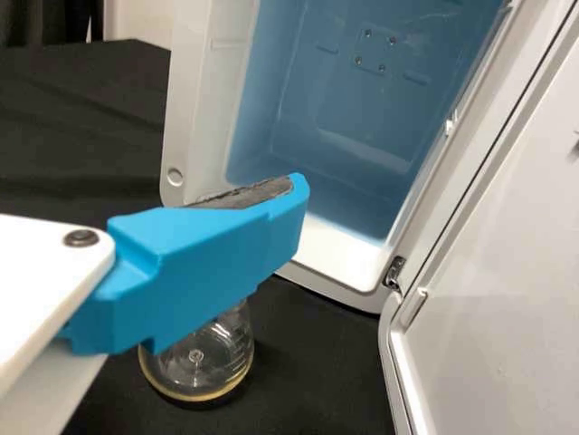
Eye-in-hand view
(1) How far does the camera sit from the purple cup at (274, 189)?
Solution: Purple cup not found
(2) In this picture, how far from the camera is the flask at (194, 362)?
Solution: 27.5cm
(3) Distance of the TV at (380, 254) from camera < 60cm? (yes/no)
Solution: No TV in view
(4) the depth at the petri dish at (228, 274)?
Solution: Not visible
